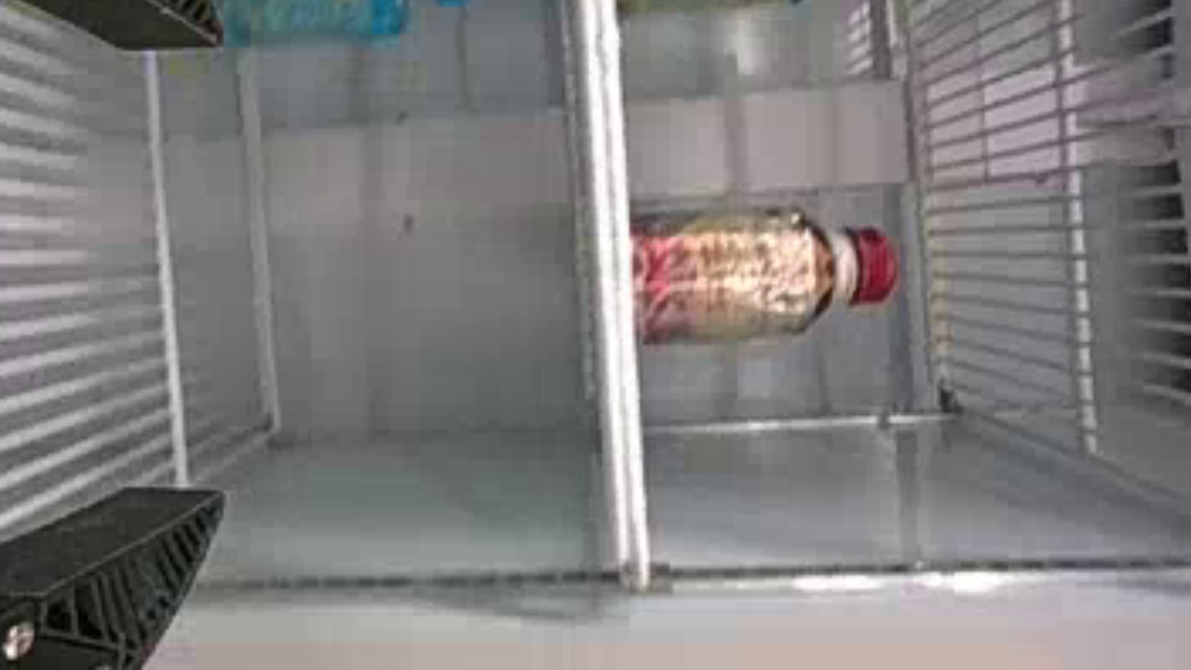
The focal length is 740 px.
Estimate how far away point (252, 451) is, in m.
0.62
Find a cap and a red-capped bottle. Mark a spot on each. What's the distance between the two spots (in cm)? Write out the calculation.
Cap: at (878, 255), depth ~ 34.4 cm
Red-capped bottle: at (742, 272), depth ~ 33.7 cm
Difference in the image plane ~ 6.7 cm
Depth difference = 34.4 - 33.7 = 0.7 cm
Distance = sqrt(difference in the image plane**2 + depth difference**2) = sqrt(6.7**2 + 0.7**2) = 6.7 cm
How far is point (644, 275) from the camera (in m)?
0.34
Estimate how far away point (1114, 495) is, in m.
0.40
